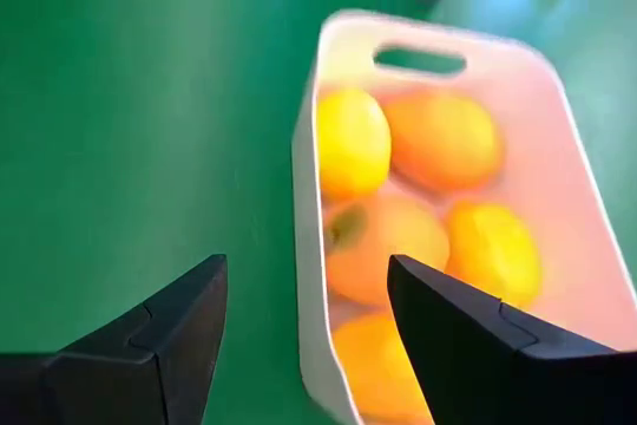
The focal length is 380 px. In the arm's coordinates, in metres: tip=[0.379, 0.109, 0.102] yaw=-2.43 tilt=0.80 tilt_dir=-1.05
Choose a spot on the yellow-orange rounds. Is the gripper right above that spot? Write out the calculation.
Yellow-orange rounds: pixel (424, 141)
Going straight down, the gripper lands at: (264, 327)
Offset right in the picture ~ 0.083 m
Offset up in the picture ~ 0.100 m
Picture right, in the arm's axes = (cos(yaw), sin(yaw)) = (cos(-2.43), sin(-2.43)) = (-0.757, -0.653)
Picture up, in the arm's axes = (-sin(yaw), cos(yaw)) = (0.653, -0.757)
Move = offset right * picture right + offset up * picture up = 0.083 * (-0.757, -0.653) + 0.100 * (0.653, -0.757) = (0.002, -0.130) m
New position = tip + move = (0.379, 0.109) + (0.002, -0.130) = (0.381, -0.021) m
Distance to move = sqrt(0.002**2 + (-0.130)**2) = 0.130 m
Lined up (within 0.02 m)? 0.130 >= 0.02, so no
